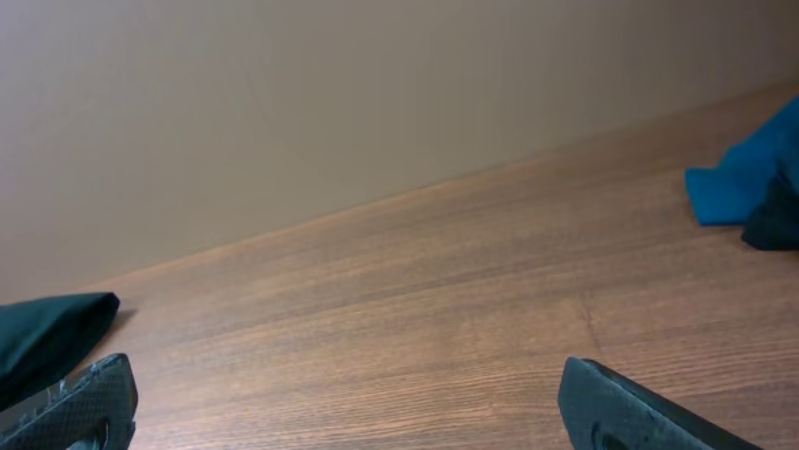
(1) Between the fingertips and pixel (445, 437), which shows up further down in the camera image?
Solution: pixel (445, 437)
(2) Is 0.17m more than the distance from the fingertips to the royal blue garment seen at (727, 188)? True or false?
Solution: false
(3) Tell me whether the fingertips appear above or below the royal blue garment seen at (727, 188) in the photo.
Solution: below
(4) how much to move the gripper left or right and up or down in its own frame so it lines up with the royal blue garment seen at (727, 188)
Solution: right: 0.313m / down: 0.063m
